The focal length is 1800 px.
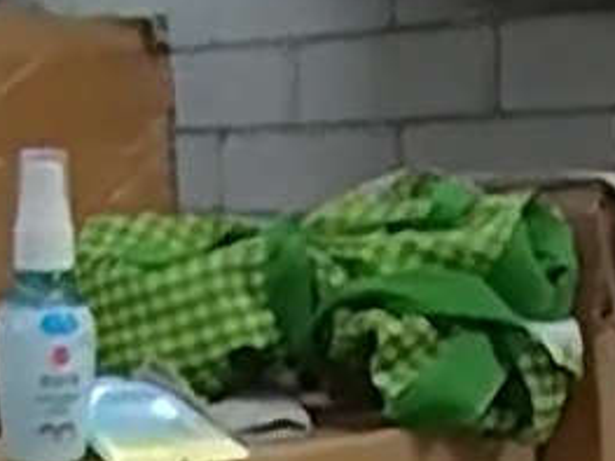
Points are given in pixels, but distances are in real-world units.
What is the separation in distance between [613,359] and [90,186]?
0.29 meters

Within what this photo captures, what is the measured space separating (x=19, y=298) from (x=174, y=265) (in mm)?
133

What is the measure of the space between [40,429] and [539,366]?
21.7 cm

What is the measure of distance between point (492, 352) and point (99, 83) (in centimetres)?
28.2

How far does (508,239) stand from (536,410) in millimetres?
74

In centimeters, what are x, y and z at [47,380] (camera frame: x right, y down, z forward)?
(-10.0, 5.8, 69.3)

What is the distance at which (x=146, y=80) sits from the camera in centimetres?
95.0

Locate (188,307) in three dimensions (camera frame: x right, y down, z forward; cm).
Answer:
(-5.3, 3.4, 80.7)

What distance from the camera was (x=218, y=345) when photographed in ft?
2.64

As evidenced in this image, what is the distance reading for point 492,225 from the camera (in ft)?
2.61

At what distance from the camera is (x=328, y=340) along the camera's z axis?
31.23 inches

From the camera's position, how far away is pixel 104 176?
94.3 centimetres

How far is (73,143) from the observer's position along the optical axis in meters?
0.94

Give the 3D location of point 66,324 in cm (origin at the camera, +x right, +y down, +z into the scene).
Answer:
(-9.3, 3.6, 69.4)

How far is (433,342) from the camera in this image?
766 mm

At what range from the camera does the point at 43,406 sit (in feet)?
2.28

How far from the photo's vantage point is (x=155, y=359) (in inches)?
31.47
